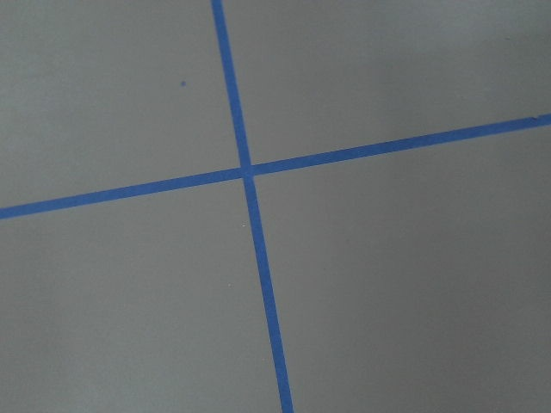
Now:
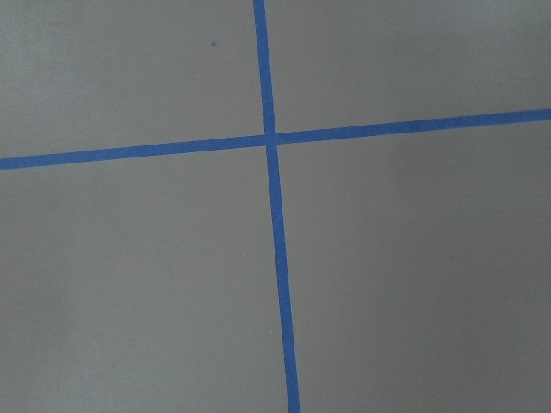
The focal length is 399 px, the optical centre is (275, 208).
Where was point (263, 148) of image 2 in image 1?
[241, 180]
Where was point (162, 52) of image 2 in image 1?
[134, 96]
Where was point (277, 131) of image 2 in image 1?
[252, 163]
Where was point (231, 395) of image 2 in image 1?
out of view
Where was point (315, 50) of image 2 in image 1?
[282, 81]
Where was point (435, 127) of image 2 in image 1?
[404, 147]
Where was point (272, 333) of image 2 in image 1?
[263, 360]
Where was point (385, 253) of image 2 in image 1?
[366, 272]
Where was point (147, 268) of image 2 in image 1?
[136, 306]
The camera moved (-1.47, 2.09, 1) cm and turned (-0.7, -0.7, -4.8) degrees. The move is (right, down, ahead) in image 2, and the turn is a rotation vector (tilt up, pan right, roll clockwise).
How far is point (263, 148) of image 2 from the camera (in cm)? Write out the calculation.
In image 1: (241, 180)
Lens distortion: small
Without the rotation = (241, 180) rotated by (0.7, 0.7, 4.8) degrees = (249, 173)
Parallax in y = 173 − 148 = 25 px
Pixels from centre = 173 − 208 = -35 px
Depth = (focal length × move down − pixels from centre × move ahead) / parallax = (399 × 2.09 − (-35) × 1) / 25 = (833.91 − (-35)) / 25 = 868.91 / 25 = 34.8 cm
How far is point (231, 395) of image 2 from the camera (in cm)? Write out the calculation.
In image 1: out of view, so can't triangulate
Depth ≈ 34.8 cm
